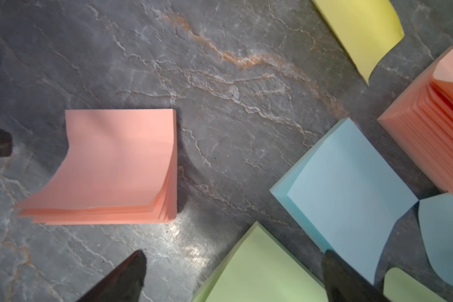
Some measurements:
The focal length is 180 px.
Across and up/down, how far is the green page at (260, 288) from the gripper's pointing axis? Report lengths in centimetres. 2.0 centimetres to the right and 5.0 centimetres down
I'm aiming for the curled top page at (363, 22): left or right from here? right
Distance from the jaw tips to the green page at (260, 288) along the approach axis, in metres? roughly 0.017 metres
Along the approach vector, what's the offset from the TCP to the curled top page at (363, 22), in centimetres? roughly 10.4 centimetres
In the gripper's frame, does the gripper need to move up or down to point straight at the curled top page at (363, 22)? up
